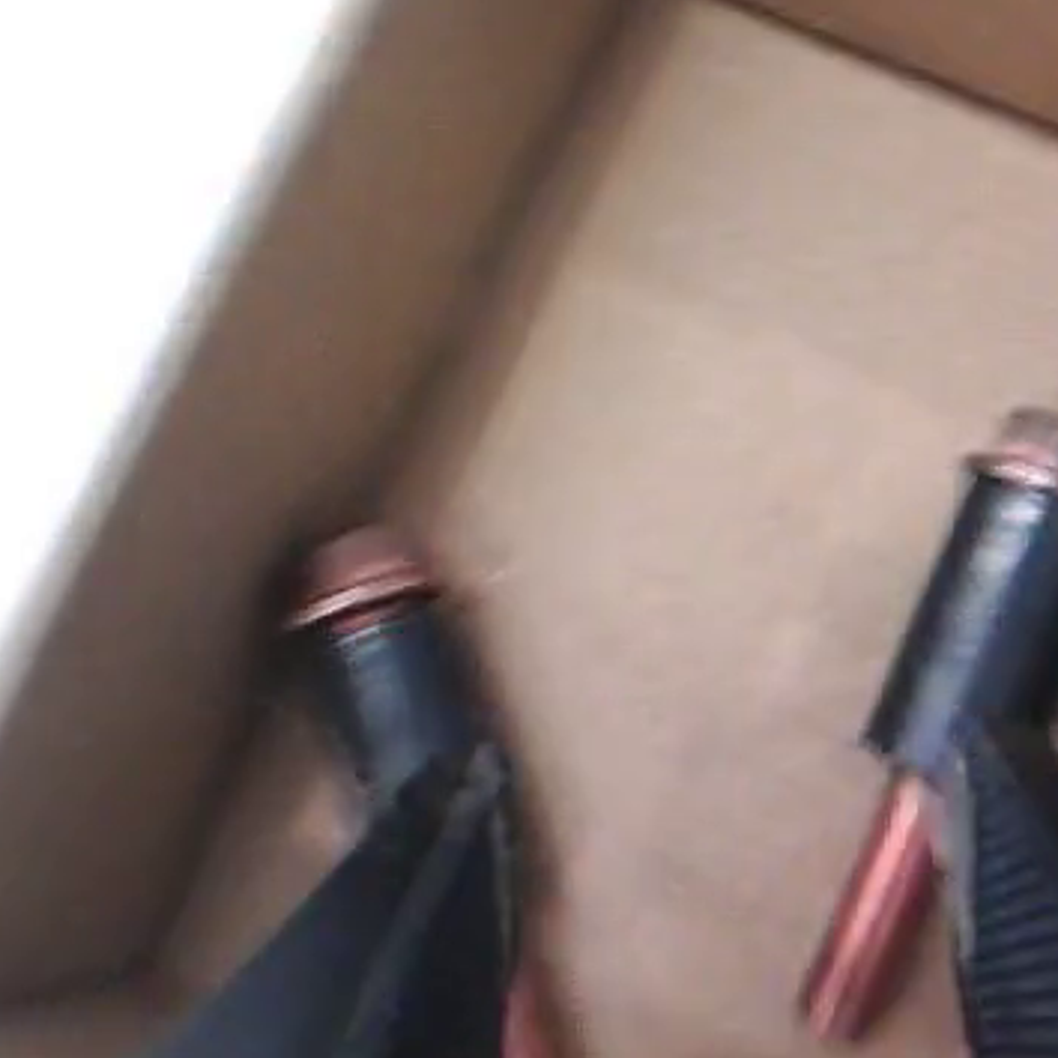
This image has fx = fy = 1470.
> How long do you think the copper bolt at 877,922 is? Report lengths in centimeters.
3.4
> How wide does the hand have to open to take the copper bolt at 877,922? Report lengths in centimeters.
1.1
> camera to the box distance pls
Report lengths in centimeters.
23.6
